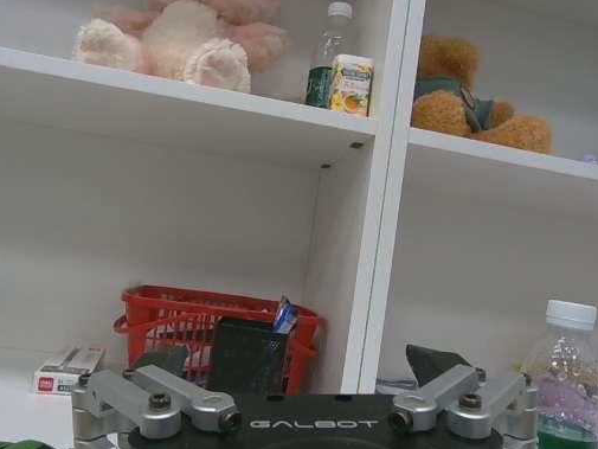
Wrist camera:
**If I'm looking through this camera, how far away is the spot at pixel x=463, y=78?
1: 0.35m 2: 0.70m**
2

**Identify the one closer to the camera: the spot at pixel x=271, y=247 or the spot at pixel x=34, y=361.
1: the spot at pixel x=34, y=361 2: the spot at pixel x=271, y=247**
1

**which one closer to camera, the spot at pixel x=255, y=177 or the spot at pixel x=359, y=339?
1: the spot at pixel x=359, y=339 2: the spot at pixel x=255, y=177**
1

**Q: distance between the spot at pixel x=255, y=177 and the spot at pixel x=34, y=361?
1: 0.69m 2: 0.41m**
2

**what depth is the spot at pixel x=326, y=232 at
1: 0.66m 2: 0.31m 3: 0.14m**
1

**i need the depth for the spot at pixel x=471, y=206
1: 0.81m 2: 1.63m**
1

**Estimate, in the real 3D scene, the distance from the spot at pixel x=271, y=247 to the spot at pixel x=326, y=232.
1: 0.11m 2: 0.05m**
1

